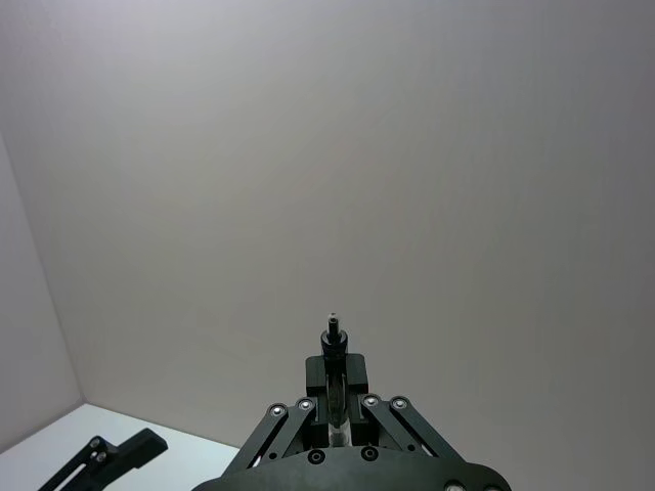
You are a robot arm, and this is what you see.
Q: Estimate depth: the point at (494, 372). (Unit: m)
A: 0.432 m
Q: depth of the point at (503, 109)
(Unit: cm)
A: 36.3 cm
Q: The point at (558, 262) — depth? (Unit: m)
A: 0.374 m
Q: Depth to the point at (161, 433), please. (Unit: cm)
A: 73.1 cm
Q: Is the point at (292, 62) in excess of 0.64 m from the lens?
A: no
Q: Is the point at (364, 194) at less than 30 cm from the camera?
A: no
